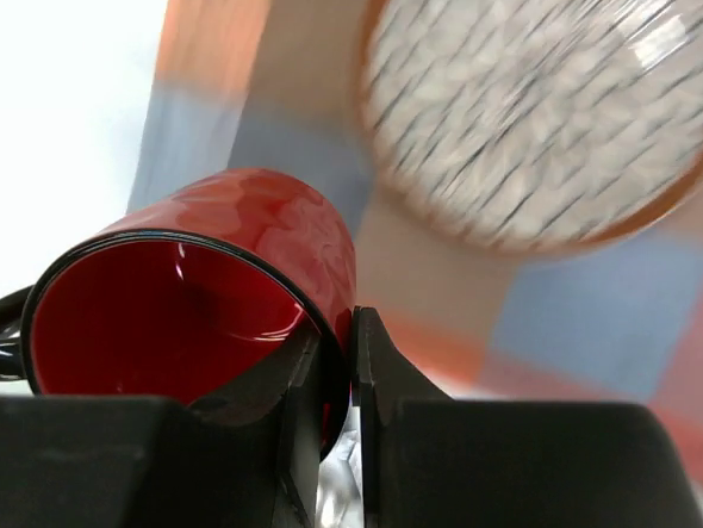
Kindly provide the distance between the spot at pixel <536, 353> and the spot at pixel <348, 277>. Use millimeters. Tell me briefly. -> Roughly 196 mm.
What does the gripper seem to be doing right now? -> It seems to be gripping a red mug by its rim, perhaps to pick it up or put it down.
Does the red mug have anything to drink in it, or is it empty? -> The part of the mug's inside that can be seen looks empty.
Estimate the distance between the camera and the mug at <198, 298>. Use millimeters. Tell me briefly. -> Approximately 177 mm.
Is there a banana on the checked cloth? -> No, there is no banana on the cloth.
how far the mug at <198, 298> from the spot at pixel <617, 430>
Use millimeters. Tell me briefly. -> Around 164 mm, point to point.
Work out which of the spot at pixel <136, 379> and the spot at pixel <165, 45> is closer to the camera. Tell me briefly. -> Going with the spot at pixel <136, 379>.
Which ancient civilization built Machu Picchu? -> The Inca
